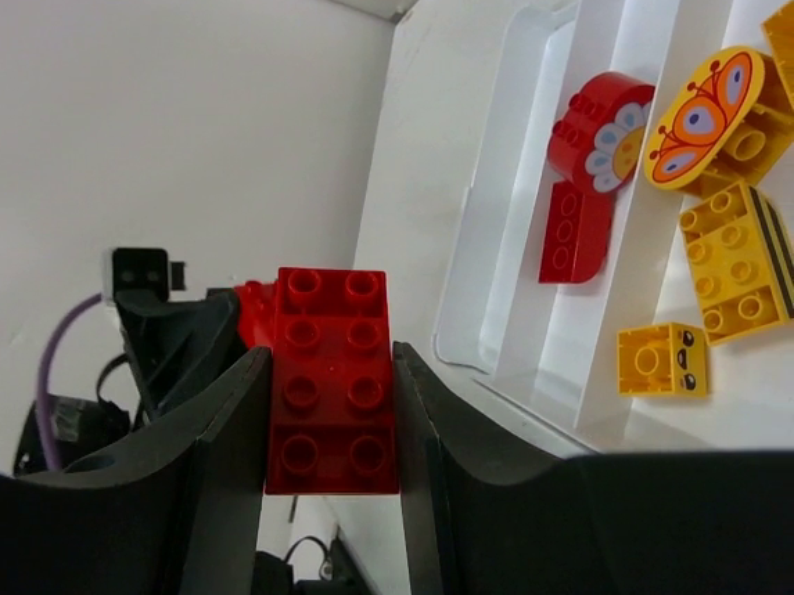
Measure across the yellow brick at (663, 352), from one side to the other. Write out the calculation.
Real size ~ 3.1 cm
Opposite edges: (663, 324), (663, 395)
Size in the image = 395 - 324 = 71 px
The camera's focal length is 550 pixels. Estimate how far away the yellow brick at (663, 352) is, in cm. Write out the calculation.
Depth = focal length * real size / size in the image = 550 * 3.1 / 71 = 24.0 cm
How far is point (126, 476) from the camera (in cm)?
6.3
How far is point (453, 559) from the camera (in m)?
0.062
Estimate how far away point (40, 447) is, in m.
0.346
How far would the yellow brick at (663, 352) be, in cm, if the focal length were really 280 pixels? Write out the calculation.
Depth = focal length * real size / size in the image = 280 * 3.1 / 71 = 12.2 cm
